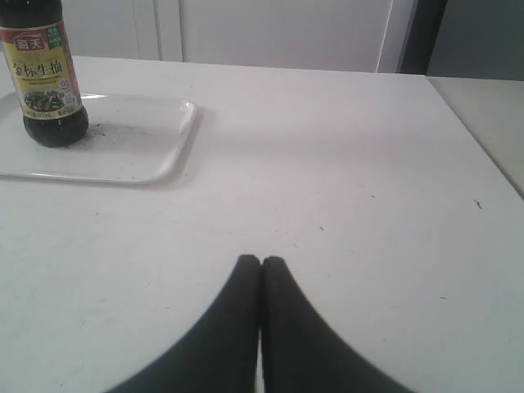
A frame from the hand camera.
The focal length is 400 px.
Compute the x-y correction (end-effector frame, no approach) needed to point the gripper at the bottle. (Unit: meters) Answer: 0.216 m left and 0.048 m up
What's the straight-line gap from fingertip to the tray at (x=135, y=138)? (Unit: meters) Answer: 0.403 m
What's the approach distance from the fingertips to the bottle? (Unit: meters) Answer: 0.320 m
